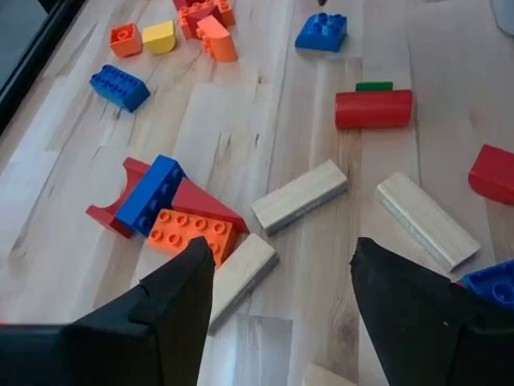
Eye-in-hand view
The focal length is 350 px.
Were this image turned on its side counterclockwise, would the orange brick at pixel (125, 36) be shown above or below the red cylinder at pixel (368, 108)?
below
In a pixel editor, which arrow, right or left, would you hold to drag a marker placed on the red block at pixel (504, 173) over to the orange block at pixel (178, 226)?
left
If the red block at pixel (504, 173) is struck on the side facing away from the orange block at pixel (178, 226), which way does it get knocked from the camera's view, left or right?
left
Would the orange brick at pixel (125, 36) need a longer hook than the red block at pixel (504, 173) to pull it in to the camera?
yes
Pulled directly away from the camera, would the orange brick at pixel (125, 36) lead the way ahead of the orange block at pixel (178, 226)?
yes
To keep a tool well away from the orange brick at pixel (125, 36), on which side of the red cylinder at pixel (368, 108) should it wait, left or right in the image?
right
